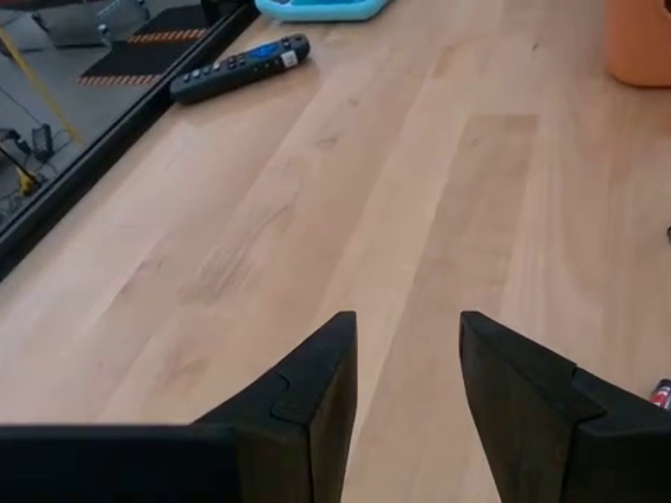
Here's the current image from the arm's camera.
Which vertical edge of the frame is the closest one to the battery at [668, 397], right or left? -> right
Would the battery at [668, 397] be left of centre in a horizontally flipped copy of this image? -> yes
